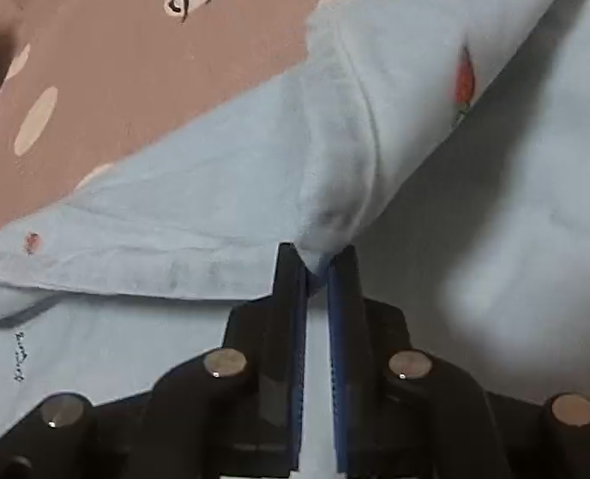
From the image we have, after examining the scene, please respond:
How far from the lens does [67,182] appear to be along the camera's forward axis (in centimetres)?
33.5

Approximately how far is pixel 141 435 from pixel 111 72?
353 mm

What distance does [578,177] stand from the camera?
146 millimetres

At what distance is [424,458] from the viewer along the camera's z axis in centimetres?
7.2

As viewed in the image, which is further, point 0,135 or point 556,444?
point 0,135

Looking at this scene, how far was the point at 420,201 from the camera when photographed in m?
0.175

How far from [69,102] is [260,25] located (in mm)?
202

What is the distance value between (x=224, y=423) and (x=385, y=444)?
2.5 centimetres

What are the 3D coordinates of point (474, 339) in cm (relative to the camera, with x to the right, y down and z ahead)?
(5.2, 3.1, 14.8)

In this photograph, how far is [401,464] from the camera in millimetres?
76

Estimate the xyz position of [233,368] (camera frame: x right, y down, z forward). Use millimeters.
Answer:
(-10, 22, 86)

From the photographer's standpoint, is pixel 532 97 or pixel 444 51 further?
pixel 532 97

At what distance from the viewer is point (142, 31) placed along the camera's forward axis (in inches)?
14.40

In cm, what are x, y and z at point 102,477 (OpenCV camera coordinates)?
(-3.1, 4.0, 7.5)

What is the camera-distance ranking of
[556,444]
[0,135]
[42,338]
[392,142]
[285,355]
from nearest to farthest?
1. [556,444]
2. [285,355]
3. [392,142]
4. [42,338]
5. [0,135]

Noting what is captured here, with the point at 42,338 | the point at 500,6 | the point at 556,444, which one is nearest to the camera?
the point at 556,444

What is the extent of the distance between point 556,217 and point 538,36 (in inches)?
2.83

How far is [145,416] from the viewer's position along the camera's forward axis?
0.246 feet

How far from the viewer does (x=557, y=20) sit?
165mm

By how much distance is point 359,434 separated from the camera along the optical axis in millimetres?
77

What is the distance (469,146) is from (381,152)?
0.193 ft
